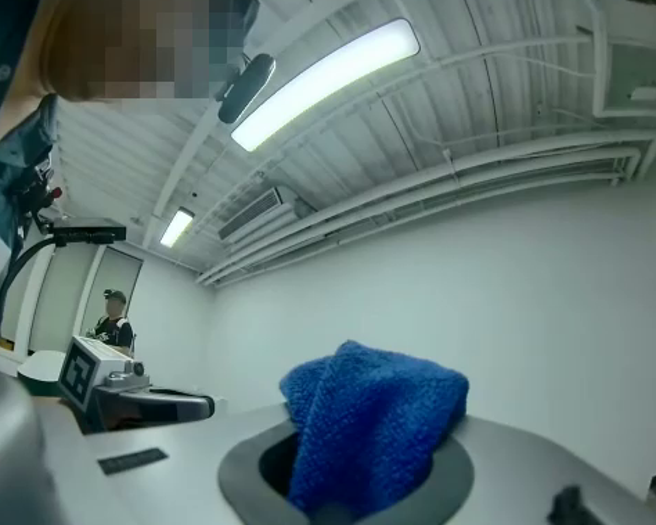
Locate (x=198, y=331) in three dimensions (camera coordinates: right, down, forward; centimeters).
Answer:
(-245.3, 122.4, 350.1)

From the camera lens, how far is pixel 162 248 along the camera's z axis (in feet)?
10.42

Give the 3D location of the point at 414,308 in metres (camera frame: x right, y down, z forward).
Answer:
(0.644, 0.334, 1.446)

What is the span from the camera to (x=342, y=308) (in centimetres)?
187.8

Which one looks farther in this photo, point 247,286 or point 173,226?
point 247,286

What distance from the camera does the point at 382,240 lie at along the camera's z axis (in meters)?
1.91

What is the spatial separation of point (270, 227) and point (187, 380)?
3173 mm

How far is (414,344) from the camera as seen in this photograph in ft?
4.36

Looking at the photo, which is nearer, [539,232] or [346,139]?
[539,232]

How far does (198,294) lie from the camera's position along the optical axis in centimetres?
371.7

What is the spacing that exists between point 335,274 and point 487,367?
1542 millimetres

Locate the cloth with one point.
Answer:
(372, 420)

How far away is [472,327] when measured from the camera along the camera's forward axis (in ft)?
3.68

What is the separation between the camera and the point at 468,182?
1245 mm

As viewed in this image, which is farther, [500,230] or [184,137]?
[184,137]

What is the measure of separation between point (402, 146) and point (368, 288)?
1.21 m

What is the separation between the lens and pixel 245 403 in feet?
7.32

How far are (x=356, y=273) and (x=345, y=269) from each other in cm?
15.3
